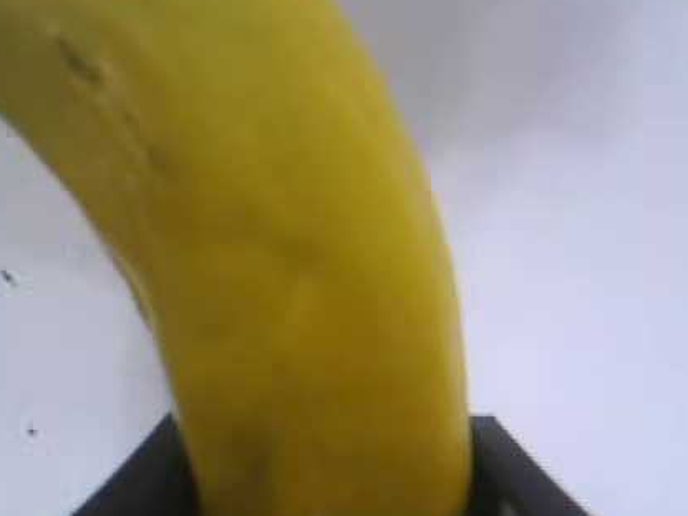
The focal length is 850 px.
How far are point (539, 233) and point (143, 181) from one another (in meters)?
0.097

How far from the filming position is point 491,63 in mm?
157

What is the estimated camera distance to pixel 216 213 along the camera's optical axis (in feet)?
0.305

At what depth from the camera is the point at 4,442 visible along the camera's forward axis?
17.4 cm

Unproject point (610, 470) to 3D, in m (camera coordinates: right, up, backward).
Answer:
(0.058, -0.046, -0.187)

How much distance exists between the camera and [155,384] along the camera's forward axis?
0.567ft

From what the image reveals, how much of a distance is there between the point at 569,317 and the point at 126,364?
0.297ft

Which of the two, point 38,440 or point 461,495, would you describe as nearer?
point 461,495

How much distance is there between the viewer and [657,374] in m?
0.181

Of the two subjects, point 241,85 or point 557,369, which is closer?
point 241,85

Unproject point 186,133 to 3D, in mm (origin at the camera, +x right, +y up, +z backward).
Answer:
(-17, 13, -91)

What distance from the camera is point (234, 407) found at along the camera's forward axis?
9.7 cm

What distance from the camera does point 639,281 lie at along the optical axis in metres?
0.174

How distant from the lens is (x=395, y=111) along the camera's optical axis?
0.519 ft

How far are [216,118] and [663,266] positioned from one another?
0.115 meters

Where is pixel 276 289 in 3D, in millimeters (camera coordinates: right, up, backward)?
(-8, -4, -94)

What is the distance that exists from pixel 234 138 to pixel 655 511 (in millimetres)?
146

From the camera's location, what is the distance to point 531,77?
15.8 centimetres

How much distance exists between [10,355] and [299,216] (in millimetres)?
100

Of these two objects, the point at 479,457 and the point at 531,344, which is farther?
the point at 531,344

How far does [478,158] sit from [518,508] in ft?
0.277
